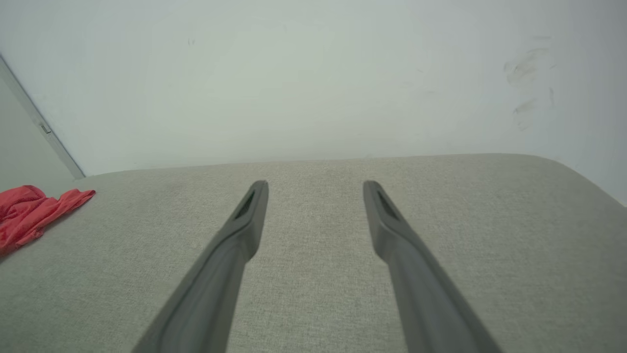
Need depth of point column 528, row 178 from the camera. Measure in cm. 35.0
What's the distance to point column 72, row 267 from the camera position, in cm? 30.6
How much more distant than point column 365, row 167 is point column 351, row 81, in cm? 12.7
